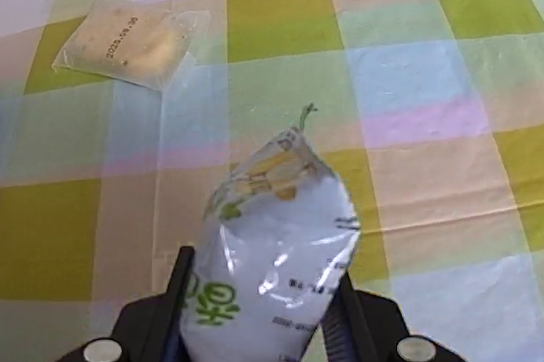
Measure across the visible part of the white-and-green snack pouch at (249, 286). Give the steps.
Physical span ≈ 2.7 cm
Edges: (195, 259), (319, 321)
Span in the image = sqrt((319 - 195)^2 + (321 - 259)^2) = 139 px
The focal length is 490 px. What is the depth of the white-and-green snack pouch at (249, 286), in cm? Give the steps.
Distance = focal length * physical span / span in the image = 490 * 2.7 / 139 = 9.5 cm
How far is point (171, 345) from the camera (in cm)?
8.3
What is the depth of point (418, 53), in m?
0.219
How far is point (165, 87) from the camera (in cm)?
22.6
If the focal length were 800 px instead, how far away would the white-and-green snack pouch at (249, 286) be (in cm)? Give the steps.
Distance = focal length * physical span / span in the image = 800 * 2.7 / 139 = 15.5 cm
